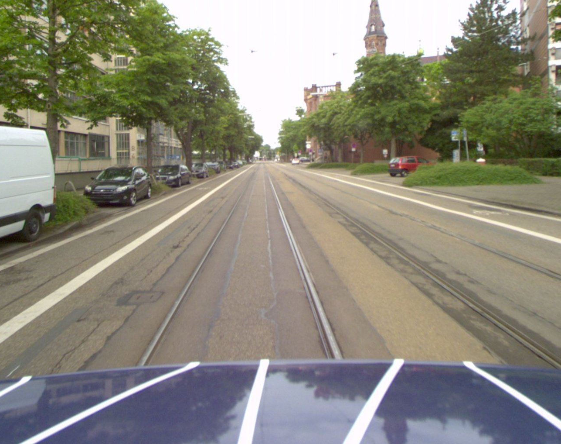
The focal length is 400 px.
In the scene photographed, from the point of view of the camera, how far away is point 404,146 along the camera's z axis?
64678 millimetres

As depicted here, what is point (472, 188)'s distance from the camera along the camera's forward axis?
18.4m

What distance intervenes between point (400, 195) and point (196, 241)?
442 inches

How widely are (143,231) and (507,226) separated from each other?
8706 millimetres

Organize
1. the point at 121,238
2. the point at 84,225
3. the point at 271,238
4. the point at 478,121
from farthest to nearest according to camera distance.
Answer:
the point at 478,121
the point at 84,225
the point at 121,238
the point at 271,238

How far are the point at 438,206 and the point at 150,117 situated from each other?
13.2 meters

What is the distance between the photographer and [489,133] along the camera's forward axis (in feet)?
82.1

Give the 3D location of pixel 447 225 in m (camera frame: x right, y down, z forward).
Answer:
(3.96, 0.04, 9.77)

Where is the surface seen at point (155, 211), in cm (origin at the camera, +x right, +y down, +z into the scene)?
(-442, -40, 1387)

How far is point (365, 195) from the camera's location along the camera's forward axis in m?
17.2

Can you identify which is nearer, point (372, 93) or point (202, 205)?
point (202, 205)

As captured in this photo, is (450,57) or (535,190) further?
(450,57)

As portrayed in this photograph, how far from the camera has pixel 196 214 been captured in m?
12.4

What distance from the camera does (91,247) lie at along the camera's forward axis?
27.0ft

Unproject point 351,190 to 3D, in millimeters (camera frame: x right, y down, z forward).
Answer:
(3449, -1610, 19636)

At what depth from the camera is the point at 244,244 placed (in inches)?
313

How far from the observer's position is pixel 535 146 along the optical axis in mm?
29479

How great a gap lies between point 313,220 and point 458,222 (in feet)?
11.8

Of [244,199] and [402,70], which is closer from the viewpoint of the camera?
[244,199]

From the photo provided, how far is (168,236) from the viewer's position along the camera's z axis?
898 centimetres

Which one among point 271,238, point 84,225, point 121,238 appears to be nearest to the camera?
point 271,238

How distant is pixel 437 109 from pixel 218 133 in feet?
86.0

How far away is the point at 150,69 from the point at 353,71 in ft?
76.2
